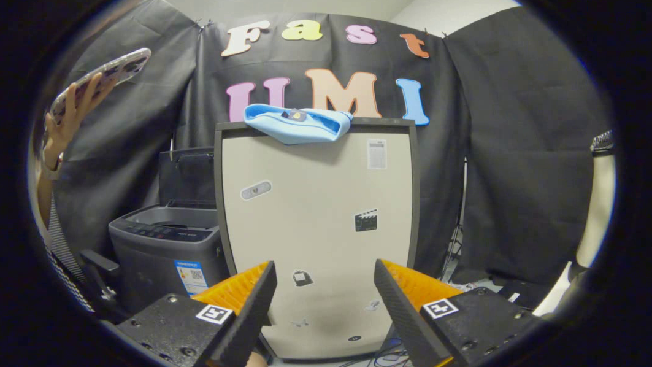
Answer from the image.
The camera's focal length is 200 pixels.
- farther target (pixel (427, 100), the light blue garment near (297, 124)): Pixel (427, 100)
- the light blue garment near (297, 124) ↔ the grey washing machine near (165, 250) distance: 39.4 cm
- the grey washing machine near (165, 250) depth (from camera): 29.6 cm
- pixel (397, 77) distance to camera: 83.2 cm
